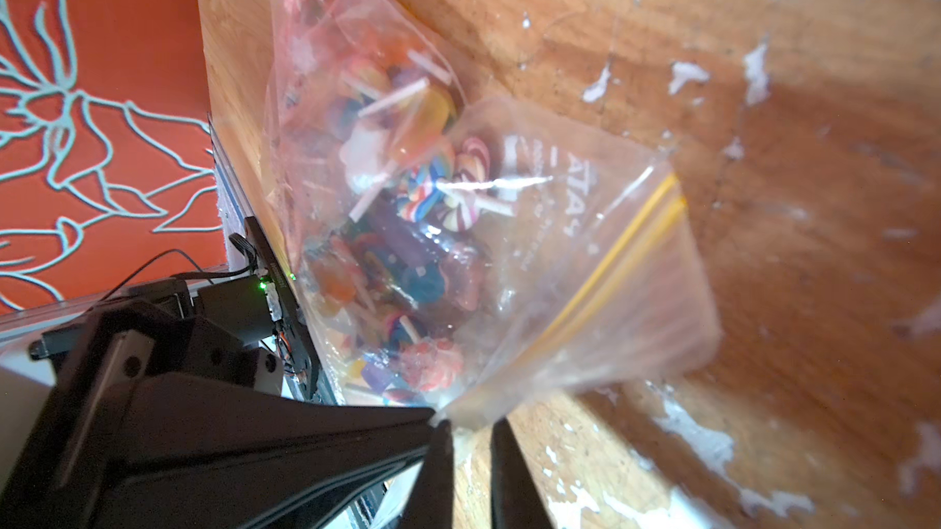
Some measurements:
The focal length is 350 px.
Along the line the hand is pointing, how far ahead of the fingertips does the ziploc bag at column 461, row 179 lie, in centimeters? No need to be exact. 4cm
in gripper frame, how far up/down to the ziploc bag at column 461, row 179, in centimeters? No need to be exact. up: 6cm
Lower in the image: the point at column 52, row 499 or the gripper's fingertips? the point at column 52, row 499
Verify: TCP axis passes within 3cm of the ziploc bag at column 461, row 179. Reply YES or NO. NO
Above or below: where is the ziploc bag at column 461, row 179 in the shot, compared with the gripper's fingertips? above
